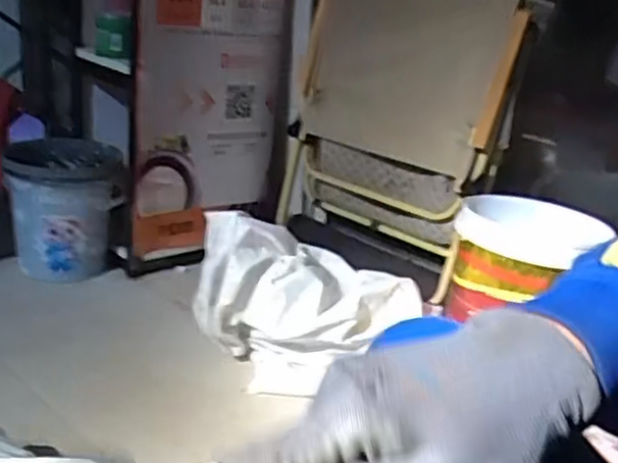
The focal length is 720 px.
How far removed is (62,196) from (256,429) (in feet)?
2.292

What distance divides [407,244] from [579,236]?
397 mm

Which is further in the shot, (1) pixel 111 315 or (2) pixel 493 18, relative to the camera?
(1) pixel 111 315

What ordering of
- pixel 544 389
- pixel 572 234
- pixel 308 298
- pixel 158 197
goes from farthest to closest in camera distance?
pixel 158 197
pixel 572 234
pixel 308 298
pixel 544 389

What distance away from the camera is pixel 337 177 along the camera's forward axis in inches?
66.73

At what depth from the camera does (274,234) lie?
131.2 cm

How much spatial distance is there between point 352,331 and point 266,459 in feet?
3.515

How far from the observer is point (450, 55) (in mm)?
1378

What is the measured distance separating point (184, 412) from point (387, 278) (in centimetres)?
45.4

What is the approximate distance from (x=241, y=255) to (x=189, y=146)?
515 mm

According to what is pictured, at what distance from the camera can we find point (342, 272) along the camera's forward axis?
1.407 meters

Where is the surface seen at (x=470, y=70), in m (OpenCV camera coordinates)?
(0.309, -0.307, 1.379)

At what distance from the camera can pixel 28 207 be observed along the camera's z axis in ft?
5.121

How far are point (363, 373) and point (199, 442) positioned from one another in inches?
38.50

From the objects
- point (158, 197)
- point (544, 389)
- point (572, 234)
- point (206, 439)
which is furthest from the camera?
point (158, 197)

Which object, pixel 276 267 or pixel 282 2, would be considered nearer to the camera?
pixel 276 267

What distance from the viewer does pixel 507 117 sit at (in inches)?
52.08

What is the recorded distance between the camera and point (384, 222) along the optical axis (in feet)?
5.617

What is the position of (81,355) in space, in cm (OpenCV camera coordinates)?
(-43.4, 23.7, 137.4)

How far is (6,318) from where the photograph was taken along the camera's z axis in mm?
1416

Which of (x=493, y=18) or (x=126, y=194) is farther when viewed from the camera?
(x=126, y=194)

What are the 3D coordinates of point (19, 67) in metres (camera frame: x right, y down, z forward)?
(-0.799, -0.452, 2.009)

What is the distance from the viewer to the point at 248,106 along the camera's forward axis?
5.750 feet
